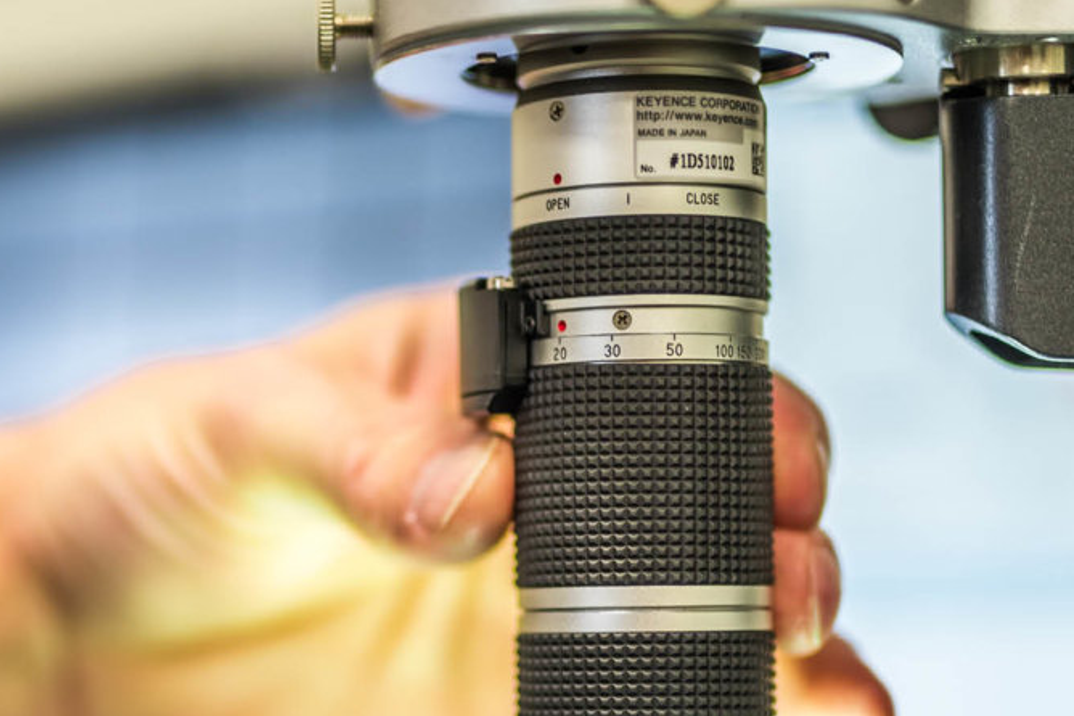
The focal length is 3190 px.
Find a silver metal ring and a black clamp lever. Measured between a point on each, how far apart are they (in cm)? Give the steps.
Silver metal ring: at (634, 203), depth ≈ 55.3 cm
Black clamp lever: at (496, 343), depth ≈ 56.1 cm
Offset across the image ≈ 3.4 cm
Depth offset = 56.1 - 55.3 = 0.8 cm
Straight-line distance = √(offset across the image² + depth offset²) = √(3.4² + 0.8²) = 3.5 cm
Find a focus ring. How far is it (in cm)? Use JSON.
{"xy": [643, 256], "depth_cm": 55.2}
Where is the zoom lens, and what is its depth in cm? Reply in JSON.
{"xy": [647, 443], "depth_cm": 55.0}
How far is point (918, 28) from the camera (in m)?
0.552
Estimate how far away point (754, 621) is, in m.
0.560
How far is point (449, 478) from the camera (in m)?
0.575
